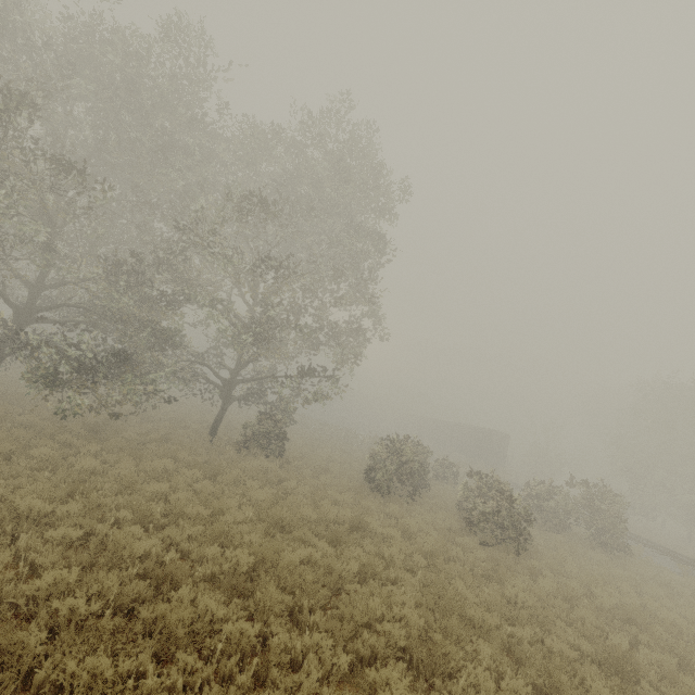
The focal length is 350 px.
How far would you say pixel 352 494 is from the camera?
14.1 meters

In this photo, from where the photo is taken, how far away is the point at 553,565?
12266mm

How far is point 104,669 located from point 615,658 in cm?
918

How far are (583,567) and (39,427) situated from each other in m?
21.1

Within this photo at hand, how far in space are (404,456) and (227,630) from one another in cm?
1286

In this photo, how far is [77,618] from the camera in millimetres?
4602

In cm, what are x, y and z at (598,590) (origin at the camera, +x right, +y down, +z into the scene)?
(761, 735, 1052)

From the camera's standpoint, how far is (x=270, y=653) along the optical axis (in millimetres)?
4902

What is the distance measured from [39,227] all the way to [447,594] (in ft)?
51.5

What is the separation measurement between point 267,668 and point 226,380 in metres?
14.8

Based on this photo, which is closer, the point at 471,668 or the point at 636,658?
the point at 471,668

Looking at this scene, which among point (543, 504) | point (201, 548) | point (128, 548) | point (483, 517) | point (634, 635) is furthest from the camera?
point (543, 504)

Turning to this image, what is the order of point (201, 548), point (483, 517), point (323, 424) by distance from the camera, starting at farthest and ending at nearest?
point (323, 424) > point (483, 517) > point (201, 548)

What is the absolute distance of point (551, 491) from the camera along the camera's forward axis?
1914 centimetres

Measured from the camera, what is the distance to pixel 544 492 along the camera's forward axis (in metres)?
18.9

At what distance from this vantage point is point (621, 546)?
1669 centimetres

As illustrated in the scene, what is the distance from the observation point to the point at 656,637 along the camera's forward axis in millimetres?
8602

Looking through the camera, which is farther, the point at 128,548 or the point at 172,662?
the point at 128,548

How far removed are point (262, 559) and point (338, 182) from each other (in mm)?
14173

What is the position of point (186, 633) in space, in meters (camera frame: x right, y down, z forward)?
(-2.28, 4.05, 4.92)

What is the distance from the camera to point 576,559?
14.2 m

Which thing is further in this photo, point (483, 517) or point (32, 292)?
point (32, 292)
